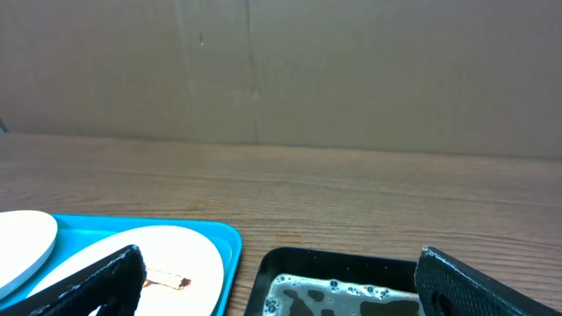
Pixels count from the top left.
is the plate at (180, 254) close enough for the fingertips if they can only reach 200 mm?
No.
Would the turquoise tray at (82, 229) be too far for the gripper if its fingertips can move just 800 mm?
No.
